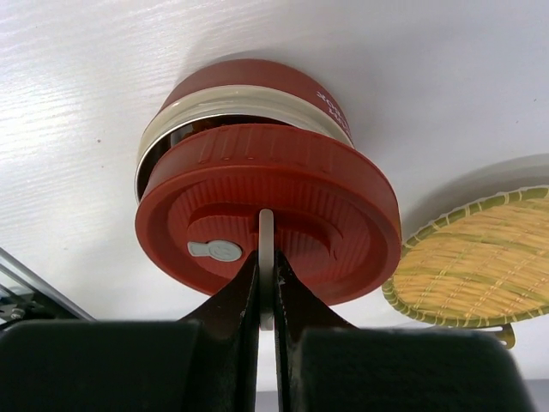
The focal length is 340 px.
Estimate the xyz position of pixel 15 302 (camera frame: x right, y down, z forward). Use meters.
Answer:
(-0.279, 0.101, 0.357)

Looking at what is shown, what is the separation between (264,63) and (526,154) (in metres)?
0.168

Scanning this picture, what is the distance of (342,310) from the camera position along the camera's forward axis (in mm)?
346

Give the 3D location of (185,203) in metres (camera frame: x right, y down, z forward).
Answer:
(-0.036, -0.002, 0.137)

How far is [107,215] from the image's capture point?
0.841ft

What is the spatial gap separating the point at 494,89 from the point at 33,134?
0.267 metres

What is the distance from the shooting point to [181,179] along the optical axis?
0.113m

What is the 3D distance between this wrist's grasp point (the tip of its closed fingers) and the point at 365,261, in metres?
0.045

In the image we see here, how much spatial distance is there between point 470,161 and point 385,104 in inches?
2.85

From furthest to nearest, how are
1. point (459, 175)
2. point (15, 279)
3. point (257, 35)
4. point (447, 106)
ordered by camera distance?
1. point (15, 279)
2. point (459, 175)
3. point (447, 106)
4. point (257, 35)

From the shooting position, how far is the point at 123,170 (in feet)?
0.733

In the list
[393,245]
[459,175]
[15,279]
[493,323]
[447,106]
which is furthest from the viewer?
[15,279]

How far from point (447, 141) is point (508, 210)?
0.222 feet

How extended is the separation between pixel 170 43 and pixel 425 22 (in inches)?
4.79

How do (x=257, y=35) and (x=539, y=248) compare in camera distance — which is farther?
(x=539, y=248)

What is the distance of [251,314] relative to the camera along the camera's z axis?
7.9 centimetres

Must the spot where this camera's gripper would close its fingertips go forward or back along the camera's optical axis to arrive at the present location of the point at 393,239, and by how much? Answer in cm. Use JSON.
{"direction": "back", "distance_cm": 2.4}

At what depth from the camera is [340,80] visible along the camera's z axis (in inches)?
6.86

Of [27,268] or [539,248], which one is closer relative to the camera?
[539,248]

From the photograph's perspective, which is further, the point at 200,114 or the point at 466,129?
the point at 466,129

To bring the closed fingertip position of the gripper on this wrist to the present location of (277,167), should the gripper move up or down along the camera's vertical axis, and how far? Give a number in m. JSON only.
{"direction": "up", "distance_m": 0.033}

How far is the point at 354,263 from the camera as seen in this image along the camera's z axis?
0.156 metres

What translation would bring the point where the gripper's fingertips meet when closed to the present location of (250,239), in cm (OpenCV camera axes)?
(-0.6, -0.8, -0.8)

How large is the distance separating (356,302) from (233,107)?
260 mm

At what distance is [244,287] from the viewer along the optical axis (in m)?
0.099

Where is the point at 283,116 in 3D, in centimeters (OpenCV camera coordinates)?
(0.4, -3.7, 13.4)

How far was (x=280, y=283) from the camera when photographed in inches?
3.98
